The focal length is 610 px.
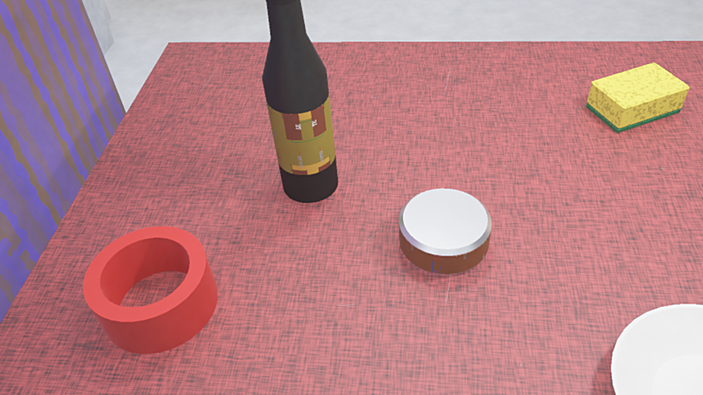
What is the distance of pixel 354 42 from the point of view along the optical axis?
86.4 cm

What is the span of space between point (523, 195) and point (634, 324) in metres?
0.183

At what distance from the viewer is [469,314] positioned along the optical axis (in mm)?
529

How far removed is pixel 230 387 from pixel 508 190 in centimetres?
33.7

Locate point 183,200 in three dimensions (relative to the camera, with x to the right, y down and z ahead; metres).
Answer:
(-0.179, 0.003, 0.654)

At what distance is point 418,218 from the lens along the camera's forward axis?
1.857ft

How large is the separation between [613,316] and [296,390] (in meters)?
0.272

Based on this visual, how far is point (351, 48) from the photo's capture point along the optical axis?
0.854m

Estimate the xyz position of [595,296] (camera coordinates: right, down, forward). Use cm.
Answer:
(21.2, 8.6, 53.4)

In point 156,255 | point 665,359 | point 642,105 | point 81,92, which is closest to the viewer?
point 665,359

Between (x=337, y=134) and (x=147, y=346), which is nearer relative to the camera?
(x=147, y=346)

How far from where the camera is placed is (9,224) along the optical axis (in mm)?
736

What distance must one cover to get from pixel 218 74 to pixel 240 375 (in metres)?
0.461

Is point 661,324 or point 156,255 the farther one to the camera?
point 156,255

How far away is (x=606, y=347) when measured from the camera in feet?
1.634

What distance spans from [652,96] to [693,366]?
31.9cm

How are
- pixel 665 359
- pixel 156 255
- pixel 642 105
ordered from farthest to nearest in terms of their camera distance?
pixel 642 105, pixel 156 255, pixel 665 359

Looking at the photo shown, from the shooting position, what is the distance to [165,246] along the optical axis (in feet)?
1.835

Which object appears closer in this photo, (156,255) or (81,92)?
(156,255)

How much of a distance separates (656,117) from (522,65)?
0.587 ft

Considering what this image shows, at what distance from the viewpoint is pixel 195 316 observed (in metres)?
0.521

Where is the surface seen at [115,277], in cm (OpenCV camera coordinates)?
(-21.1, 7.1, 54.9)

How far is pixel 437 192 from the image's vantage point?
58.9 cm
